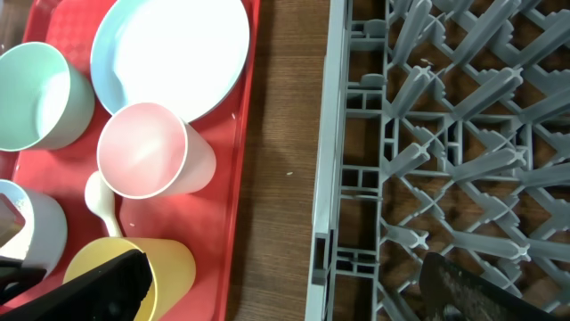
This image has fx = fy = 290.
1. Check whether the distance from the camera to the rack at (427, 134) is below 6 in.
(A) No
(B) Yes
(A) No
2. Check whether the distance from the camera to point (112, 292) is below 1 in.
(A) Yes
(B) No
(B) No
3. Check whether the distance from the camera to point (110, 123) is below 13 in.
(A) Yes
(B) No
(A) Yes
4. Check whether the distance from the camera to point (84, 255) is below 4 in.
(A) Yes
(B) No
(B) No
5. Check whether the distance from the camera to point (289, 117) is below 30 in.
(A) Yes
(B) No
(A) Yes
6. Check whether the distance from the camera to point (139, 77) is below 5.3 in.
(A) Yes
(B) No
(B) No
